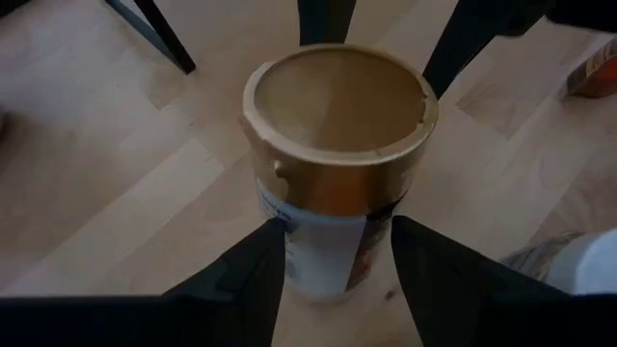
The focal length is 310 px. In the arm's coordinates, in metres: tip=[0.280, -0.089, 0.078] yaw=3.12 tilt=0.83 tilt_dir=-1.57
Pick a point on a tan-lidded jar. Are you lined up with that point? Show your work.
Tan-lidded jar: pixel (335, 112)
Where the gripper would land if lowered vertically: (339, 231)
Gap right in the picture ≈ -0.001 m
Gap up in the picture ≈ 0.020 m
Picture right, in the arm's axes = (cos(yaw), sin(yaw)) = (cos(3.12), sin(3.12)) = (-1.000, 0.022)
Picture up, in the arm's axes = (-sin(yaw), cos(yaw)) = (-0.022, -1.000)
Move = gap right × picture right + gap up × picture up = -0.001 × (-1.000, 0.022) + 0.020 × (-0.022, -1.000) = (0.001, -0.020) m
New position = tip + move = (0.280, -0.089) + (0.001, -0.020) = (0.281, -0.109) m
Distance to move = √(0.001² + (-0.020)²) = 0.02002 m
Lined up (within 0.02 m)? 0.02002 ≥ 0.02, so no
